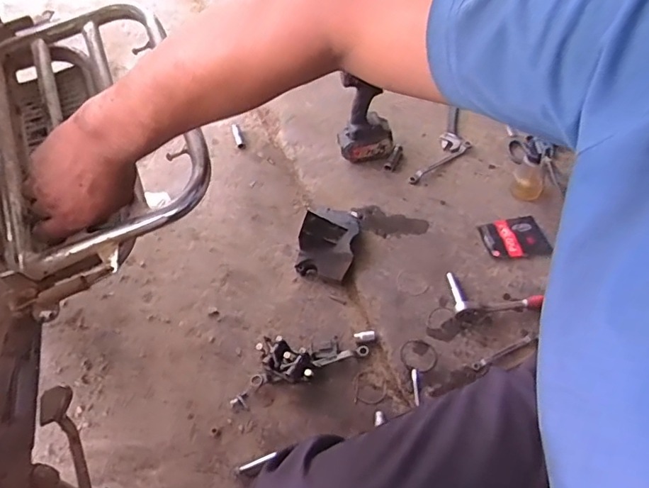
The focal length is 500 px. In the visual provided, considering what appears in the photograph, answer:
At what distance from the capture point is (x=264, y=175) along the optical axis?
1.243m

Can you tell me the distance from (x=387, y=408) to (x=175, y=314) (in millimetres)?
452

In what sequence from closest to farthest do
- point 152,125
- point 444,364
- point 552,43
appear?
point 552,43, point 152,125, point 444,364

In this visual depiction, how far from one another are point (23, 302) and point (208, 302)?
50.7cm

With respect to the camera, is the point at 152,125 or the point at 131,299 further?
the point at 131,299

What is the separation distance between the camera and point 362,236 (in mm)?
1090

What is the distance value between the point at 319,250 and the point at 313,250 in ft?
0.040

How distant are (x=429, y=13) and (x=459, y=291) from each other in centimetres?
76.2

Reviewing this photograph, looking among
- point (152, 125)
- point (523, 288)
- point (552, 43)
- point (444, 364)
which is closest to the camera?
point (552, 43)

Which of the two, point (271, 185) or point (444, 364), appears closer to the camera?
point (444, 364)

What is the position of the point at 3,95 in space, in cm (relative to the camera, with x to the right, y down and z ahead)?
(-39.7, -18.3, 61.8)

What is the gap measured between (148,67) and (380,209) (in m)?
0.815

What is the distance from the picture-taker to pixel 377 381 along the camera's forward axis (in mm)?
934

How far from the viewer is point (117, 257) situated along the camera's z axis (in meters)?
0.521

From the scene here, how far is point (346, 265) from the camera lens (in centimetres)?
104.0

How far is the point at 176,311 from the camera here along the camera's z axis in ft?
3.361

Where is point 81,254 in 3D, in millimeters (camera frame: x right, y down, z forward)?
(-256, 11, 528)

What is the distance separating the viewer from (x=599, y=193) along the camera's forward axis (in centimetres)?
24.0

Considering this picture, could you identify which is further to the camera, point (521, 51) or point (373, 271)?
point (373, 271)

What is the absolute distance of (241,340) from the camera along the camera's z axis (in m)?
0.984

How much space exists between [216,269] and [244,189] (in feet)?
0.788

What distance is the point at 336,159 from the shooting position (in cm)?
124.2

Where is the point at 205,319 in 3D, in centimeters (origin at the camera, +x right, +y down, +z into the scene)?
(-23.8, 15.1, 100.3)
